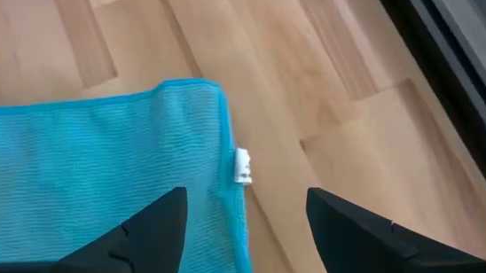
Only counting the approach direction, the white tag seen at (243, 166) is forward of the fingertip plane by 5.6 centimeters.
